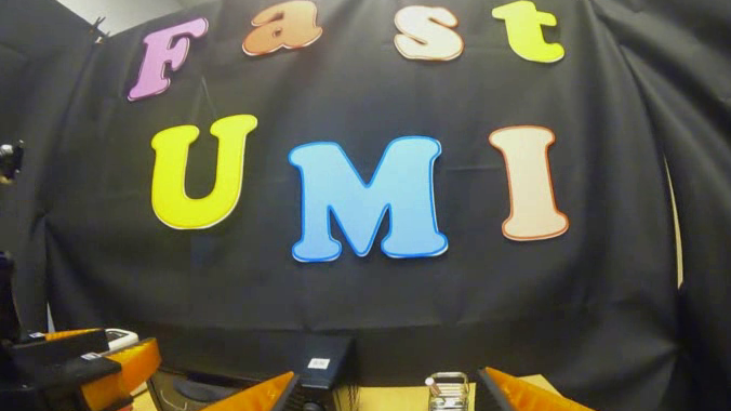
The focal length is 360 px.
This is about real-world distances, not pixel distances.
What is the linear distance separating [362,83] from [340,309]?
573mm

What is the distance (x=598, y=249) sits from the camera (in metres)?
0.668

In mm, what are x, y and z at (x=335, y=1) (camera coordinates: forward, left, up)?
(818, 92, 654)

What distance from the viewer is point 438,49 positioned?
0.763 m

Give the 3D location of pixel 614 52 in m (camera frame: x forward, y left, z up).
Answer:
(0.709, -0.695, 0.521)

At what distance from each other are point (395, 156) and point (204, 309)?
0.595 m

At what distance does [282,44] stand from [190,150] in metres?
0.385

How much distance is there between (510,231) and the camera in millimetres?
684

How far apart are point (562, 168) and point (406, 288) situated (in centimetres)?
46.9

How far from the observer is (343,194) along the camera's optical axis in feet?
2.368

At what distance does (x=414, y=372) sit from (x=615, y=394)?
0.546m

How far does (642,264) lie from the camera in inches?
24.40

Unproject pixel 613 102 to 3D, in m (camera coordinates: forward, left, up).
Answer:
(0.692, -0.631, 0.322)

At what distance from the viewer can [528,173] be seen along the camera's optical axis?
0.699 metres

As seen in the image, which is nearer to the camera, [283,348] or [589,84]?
[283,348]

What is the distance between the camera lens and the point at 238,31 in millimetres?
832

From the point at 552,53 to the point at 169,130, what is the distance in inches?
40.72

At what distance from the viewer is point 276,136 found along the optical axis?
76.0 centimetres

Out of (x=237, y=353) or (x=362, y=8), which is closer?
(x=237, y=353)

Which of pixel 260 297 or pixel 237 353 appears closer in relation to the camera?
pixel 237 353

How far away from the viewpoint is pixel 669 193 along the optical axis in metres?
0.625
